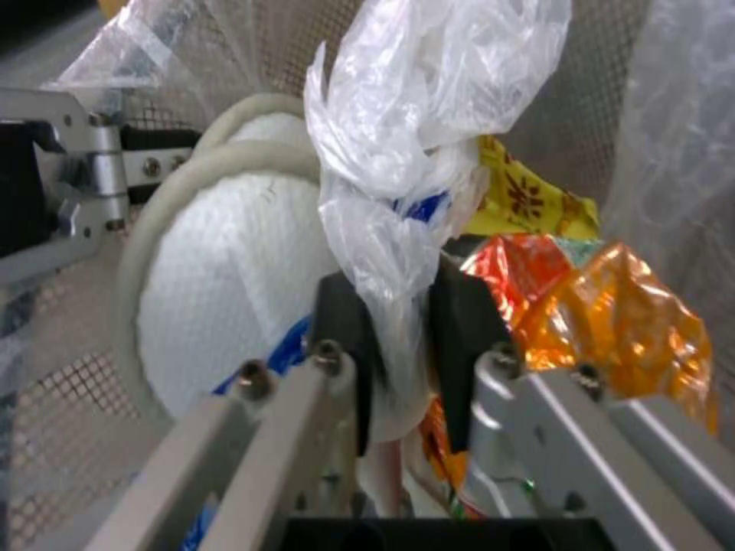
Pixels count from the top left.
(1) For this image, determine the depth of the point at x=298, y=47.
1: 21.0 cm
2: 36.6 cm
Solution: 2
